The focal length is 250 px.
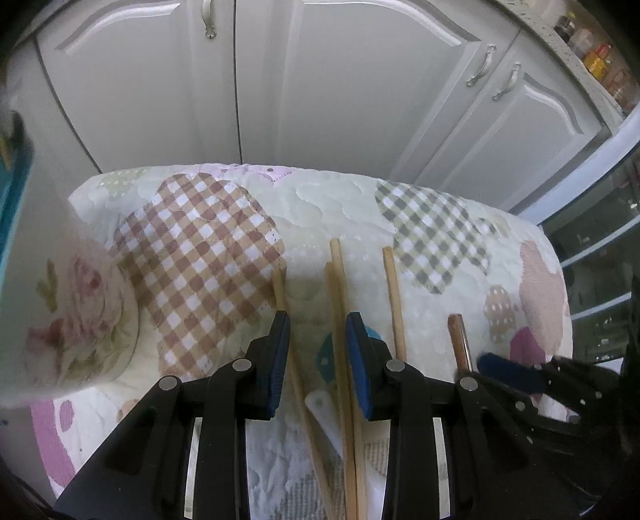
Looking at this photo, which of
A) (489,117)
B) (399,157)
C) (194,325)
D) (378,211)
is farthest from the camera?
(399,157)

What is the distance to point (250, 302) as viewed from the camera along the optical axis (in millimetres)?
140

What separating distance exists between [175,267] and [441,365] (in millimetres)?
188

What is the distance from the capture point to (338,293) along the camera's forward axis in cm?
15.0

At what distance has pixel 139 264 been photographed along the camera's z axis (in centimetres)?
13.5

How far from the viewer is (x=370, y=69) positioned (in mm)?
313

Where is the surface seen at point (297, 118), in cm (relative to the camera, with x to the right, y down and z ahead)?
(-3.8, -28.1, 42.5)

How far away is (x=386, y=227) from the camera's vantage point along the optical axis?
0.172 metres

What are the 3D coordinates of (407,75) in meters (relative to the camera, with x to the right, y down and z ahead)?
(0.156, -0.322, 0.314)

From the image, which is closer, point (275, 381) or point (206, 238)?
point (275, 381)

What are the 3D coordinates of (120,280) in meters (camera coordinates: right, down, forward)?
(-0.113, 0.011, 0.108)

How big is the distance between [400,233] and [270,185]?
0.100m

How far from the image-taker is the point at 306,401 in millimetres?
119

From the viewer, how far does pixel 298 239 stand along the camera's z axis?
0.520 feet

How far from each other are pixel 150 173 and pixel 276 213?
11.6 centimetres

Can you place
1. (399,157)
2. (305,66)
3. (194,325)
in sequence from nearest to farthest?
(194,325) → (305,66) → (399,157)

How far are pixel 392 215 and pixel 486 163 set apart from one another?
21.68 inches

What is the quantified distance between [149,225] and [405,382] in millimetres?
178

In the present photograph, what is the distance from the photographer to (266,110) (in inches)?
15.84

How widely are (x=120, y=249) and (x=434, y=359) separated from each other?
0.766 feet

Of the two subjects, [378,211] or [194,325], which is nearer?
[194,325]

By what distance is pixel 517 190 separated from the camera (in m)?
0.579

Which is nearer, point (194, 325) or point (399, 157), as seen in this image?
point (194, 325)
